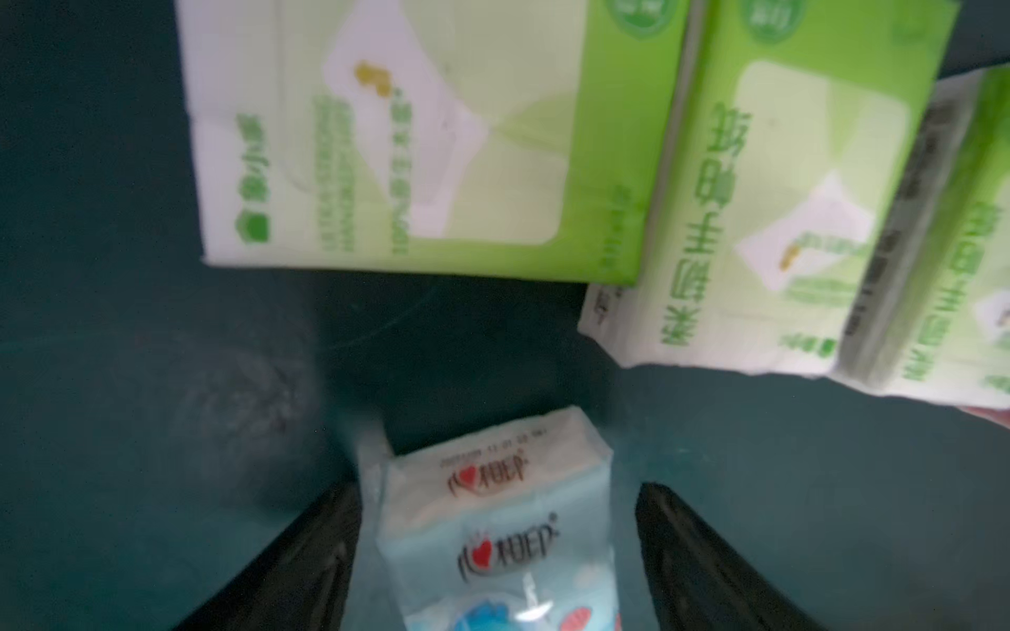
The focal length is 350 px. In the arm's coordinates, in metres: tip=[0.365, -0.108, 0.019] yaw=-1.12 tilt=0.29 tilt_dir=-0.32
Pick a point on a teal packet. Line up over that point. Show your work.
Teal packet: at (492, 547)
Spot straight below the gripper: (500, 506)
Gap right in the image: about -0.006 m
Gap up in the image: about 0.010 m, ignoring height (the point only appears below the landing spot because of the viewpoint)
Image right, in the arm's axes = (cos(yaw), sin(yaw)) = (cos(-1.12), sin(-1.12)) = (0.436, -0.900)
Image up, in the arm's axes = (-sin(yaw), cos(yaw)) = (0.900, 0.436)
Move = gap right * image right + gap up * image up = -0.006 * (0.436, -0.900) + 0.010 * (0.900, 0.436) = (0.006, 0.010) m
Goal = tip + move = (0.365, -0.108) + (0.006, 0.010) = (0.371, -0.098) m
Distance to move = sqrt(0.006^2 + 0.010^2) = 0.012 m
Lined up before the move (within 0.02 m)? 0.012 < 0.02, so yes
